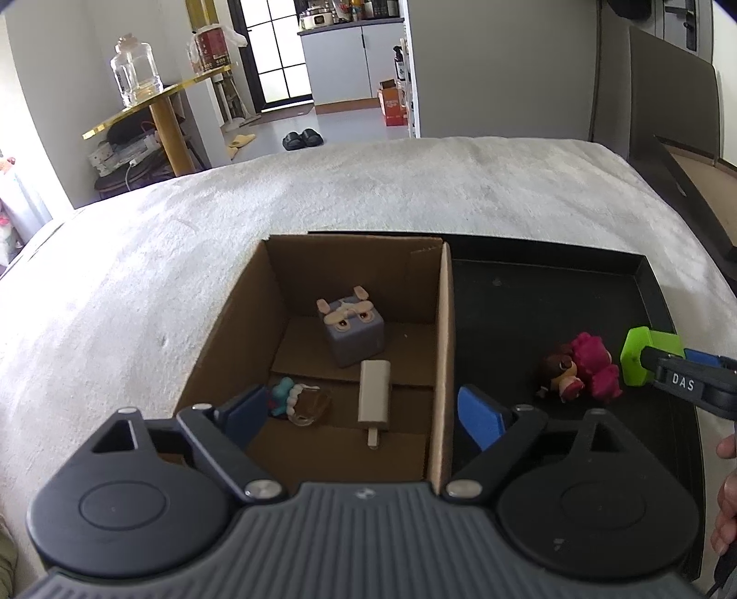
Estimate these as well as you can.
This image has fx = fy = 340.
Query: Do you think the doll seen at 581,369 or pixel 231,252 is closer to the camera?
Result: The doll seen at 581,369.
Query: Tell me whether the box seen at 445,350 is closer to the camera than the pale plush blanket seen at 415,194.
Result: Yes.
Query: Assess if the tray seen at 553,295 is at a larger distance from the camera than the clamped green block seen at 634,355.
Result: Yes.
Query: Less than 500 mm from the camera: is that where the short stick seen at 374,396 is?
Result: Yes.
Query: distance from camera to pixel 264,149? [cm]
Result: Approximately 208.3 cm.
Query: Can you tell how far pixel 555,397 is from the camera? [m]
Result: Approximately 0.249 m.
